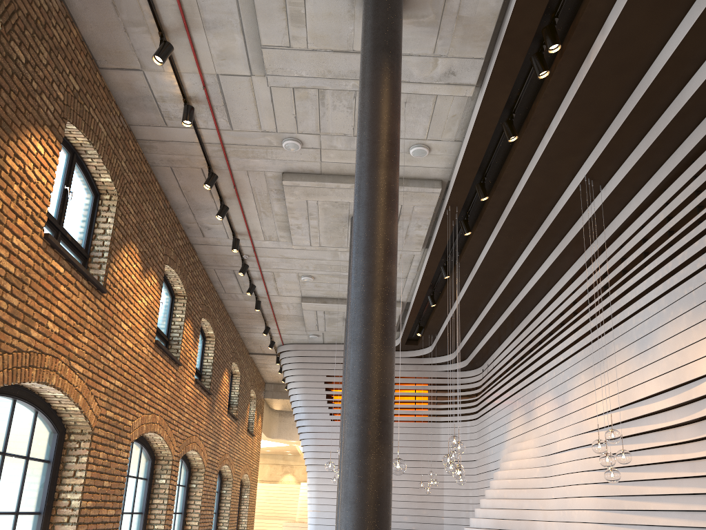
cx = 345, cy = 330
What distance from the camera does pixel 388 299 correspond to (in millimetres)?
4681

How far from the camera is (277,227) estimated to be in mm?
10633

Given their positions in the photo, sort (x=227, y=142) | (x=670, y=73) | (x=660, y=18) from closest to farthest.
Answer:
1. (x=660, y=18)
2. (x=670, y=73)
3. (x=227, y=142)

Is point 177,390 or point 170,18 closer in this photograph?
point 170,18

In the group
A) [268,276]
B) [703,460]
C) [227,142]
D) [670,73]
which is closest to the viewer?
[670,73]

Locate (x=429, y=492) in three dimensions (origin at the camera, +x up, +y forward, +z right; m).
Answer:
(-3.88, 14.59, 2.02)

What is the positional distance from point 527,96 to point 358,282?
3.80m

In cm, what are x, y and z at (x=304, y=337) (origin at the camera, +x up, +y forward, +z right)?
(-20, 1730, -118)

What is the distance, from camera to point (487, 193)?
9095 millimetres

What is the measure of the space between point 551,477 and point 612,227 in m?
4.30

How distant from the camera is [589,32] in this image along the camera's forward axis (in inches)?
231

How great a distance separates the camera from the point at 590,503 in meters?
8.73

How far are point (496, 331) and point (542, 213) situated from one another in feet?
15.8

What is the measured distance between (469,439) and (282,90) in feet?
37.2

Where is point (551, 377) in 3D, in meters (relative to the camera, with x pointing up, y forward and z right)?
(-0.80, 10.41, 3.53)

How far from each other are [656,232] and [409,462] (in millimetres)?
10590

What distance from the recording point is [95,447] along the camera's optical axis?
742 cm

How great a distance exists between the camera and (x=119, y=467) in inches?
325

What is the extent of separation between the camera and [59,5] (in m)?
5.98

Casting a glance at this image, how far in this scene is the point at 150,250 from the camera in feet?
29.9

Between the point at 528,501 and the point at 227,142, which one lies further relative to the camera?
the point at 528,501

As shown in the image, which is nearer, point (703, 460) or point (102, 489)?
point (703, 460)

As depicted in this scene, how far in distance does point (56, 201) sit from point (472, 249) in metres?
6.73
